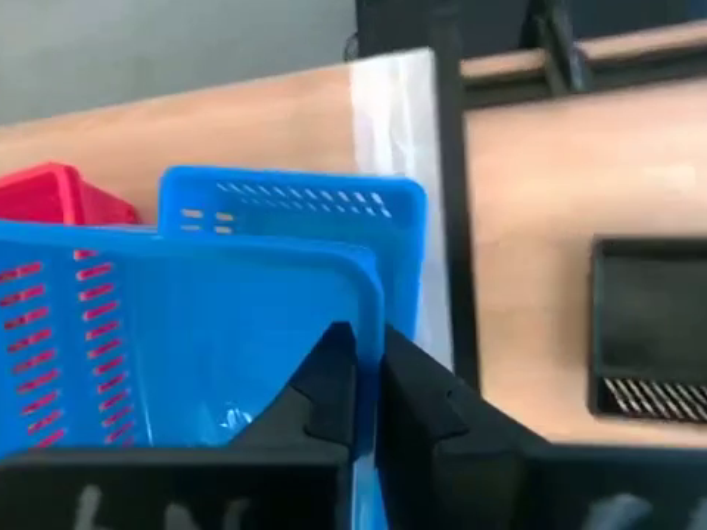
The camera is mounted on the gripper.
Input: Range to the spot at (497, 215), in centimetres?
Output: It's 35.8 cm away.
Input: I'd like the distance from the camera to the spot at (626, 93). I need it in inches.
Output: Around 13.3 in.
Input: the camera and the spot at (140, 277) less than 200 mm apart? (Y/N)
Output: Y.
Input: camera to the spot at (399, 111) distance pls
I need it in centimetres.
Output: Around 23.1 cm.
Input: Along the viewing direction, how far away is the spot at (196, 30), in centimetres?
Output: Estimated at 118.6 cm.
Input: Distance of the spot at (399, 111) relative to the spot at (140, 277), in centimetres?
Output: Roughly 14.4 cm.
